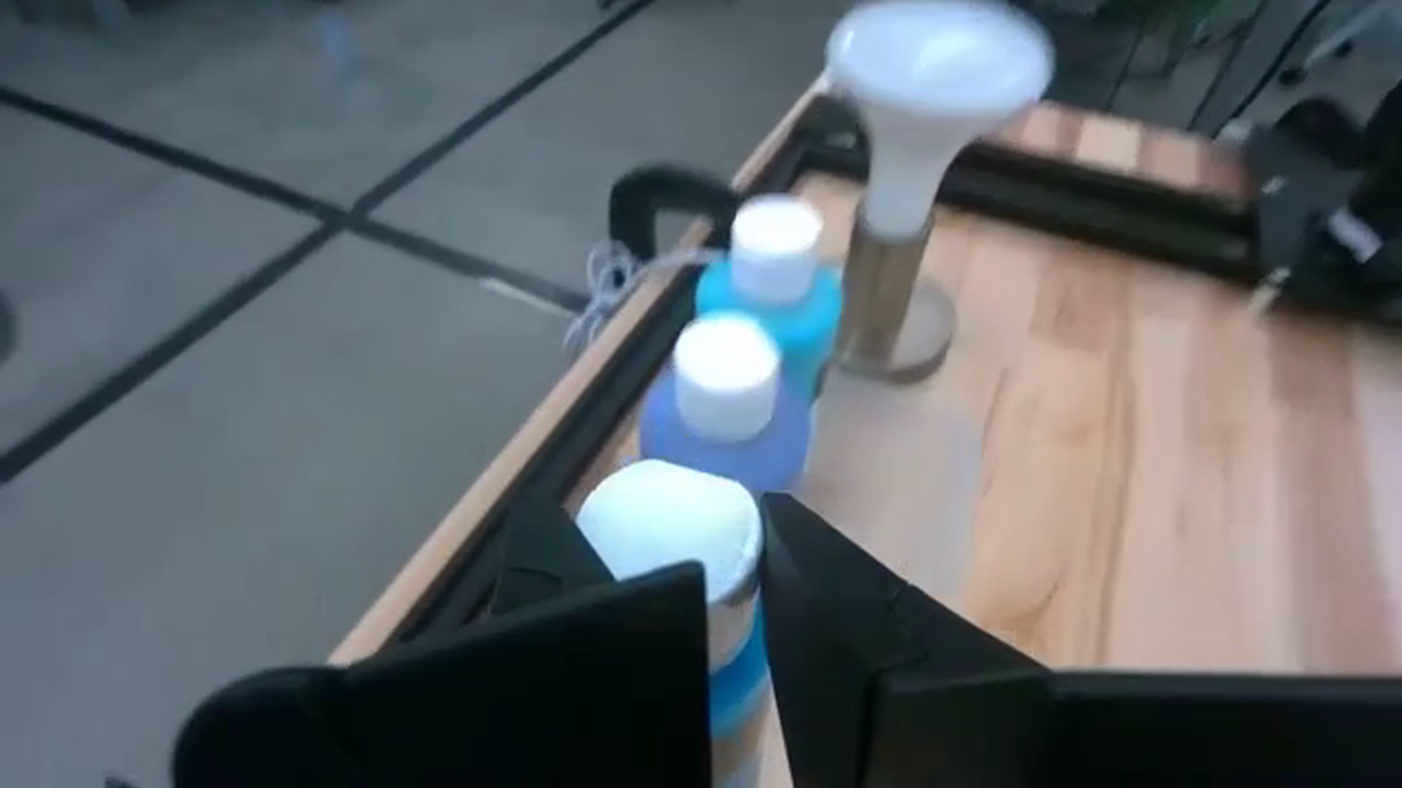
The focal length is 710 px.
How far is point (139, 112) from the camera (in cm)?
221.0
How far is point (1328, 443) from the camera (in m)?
0.368
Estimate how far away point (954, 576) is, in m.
0.319
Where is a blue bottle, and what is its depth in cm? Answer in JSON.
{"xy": [772, 283], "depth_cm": 21.9}
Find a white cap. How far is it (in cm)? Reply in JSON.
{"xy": [728, 351], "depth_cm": 18.2}
